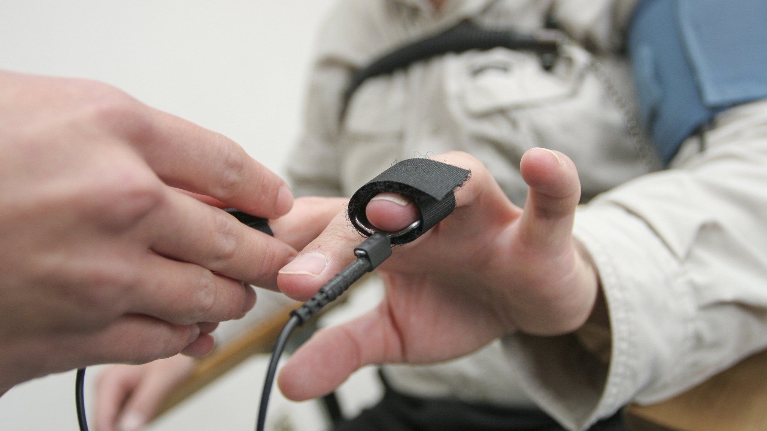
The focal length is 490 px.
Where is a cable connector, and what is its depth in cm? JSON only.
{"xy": [348, 274], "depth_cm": 17.4}
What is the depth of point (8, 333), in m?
0.152
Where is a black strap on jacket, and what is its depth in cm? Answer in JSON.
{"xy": [455, 45], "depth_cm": 42.0}
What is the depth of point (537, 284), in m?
0.237
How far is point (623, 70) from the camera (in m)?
0.424
